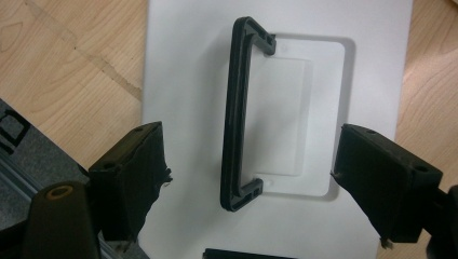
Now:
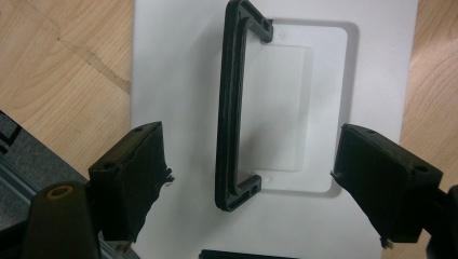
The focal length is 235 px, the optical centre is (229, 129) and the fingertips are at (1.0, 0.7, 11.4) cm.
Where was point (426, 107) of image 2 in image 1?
[419, 117]
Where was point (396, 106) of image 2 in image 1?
[391, 115]
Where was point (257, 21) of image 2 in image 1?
[261, 36]
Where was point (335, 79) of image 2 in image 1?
[333, 89]
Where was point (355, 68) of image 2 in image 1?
[352, 79]
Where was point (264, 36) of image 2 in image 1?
[267, 49]
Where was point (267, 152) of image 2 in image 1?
[268, 157]
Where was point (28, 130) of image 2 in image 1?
[44, 132]
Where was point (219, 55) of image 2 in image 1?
[227, 66]
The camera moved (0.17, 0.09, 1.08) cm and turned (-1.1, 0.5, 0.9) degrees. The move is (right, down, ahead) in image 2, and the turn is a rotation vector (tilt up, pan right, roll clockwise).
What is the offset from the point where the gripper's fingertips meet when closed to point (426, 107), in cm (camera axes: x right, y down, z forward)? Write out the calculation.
Match in image 1: (419, 117)
Lens distortion: small
With the camera's turn undone = (419, 117) rotated by (1.1, -0.5, -0.9) degrees = (416, 110)
Disparity in x = 416 - 426 = -10 px
Pixels from centre = 416 - 229 = 187 px
Depth = (focal length * move right - pixels from centre * move ahead) / disparity = (235 * 0.17 - 187 * 1.08) / (-10) = (39.95 - 201.96) / (-10) = -162.01 / (-10) = 16.2 cm
Right of the camera = (x - centre x) * depth / focal length = (426 - 229) * 16.2 / 235 = 13.6 cm
Down from the camera = (y - centre y) * depth / focal length = (107 - 129) * 16.2 / 235 = -1.5 cm
Offset = (right, down, depth) - fingertips = (13.6, -1.5, 16.2) - (1.0, 0.7, 11.4) = (12.6, -2.2, 4.8) cm
Between the fingers? no
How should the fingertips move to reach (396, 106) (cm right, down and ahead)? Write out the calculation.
Match in image 1: (391, 115)
Lens distortion: small
With the camera's turn undone = (391, 115) rotated by (1.1, -0.5, -0.9) degrees = (388, 108)
Disparity in x = 388 - 396 = -8 px, too small to triangulate
Depth by eye ≈ 14.7 cm
Right of the camera ≈ 10.6 cm
Down from the camera ≈ -1.5 cm
Offset = (right, down, depth) - fingertips = (10.6, -1.5, 14.7) - (1.0, 0.7, 11.4) = (9.6, -2.2, 3.3) cm
Between the fingers? no
